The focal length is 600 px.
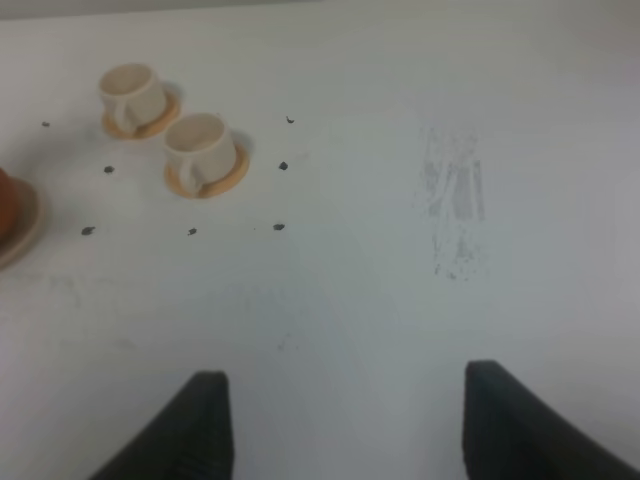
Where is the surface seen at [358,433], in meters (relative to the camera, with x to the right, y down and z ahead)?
(0.025, 0.116, 0.372)

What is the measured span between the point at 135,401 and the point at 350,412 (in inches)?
5.61

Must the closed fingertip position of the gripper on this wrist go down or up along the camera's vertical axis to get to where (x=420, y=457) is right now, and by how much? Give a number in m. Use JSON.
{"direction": "down", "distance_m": 0.096}

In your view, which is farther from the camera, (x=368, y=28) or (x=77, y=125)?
(x=368, y=28)

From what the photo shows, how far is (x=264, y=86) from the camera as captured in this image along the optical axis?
24.22 inches

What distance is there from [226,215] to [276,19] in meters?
0.304

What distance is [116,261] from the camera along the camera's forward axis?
48.1 centimetres

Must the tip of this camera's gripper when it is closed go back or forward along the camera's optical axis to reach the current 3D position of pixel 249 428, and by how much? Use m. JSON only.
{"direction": "forward", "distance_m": 0.261}

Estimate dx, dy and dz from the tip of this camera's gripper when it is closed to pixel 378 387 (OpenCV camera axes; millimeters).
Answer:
(34, 62, 270)

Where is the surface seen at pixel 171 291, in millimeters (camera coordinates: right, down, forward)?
(-111, 36, 457)

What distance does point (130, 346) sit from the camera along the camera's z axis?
16.89 inches

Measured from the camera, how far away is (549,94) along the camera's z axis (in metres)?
0.561

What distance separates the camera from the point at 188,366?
0.414m

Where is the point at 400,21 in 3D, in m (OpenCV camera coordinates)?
(0.091, -0.244, 0.666)

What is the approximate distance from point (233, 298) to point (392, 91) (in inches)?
10.69

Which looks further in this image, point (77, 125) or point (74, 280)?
point (77, 125)

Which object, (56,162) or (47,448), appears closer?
(47,448)

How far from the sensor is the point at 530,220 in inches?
18.37

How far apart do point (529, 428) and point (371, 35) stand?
0.620 metres

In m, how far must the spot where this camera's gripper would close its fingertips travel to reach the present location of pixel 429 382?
0.283

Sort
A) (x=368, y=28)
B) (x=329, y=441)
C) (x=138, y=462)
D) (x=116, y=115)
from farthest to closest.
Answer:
(x=368, y=28)
(x=116, y=115)
(x=329, y=441)
(x=138, y=462)

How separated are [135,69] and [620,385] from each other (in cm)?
47.7

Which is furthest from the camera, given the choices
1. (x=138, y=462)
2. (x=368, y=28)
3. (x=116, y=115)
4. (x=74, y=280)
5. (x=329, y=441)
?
(x=368, y=28)

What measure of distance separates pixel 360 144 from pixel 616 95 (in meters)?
0.236

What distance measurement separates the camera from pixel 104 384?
1.351 feet

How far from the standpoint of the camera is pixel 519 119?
1.781 ft

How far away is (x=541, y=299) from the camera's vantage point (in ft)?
1.379
